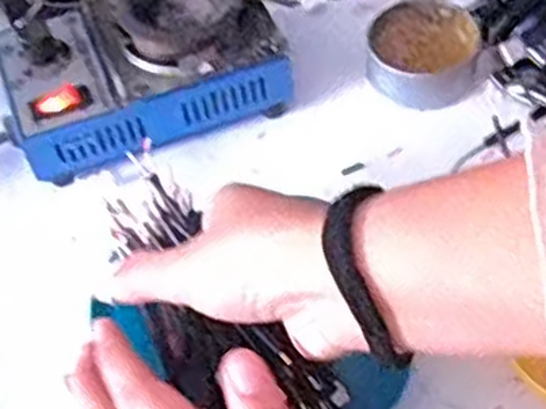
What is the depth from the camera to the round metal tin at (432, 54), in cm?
52.0
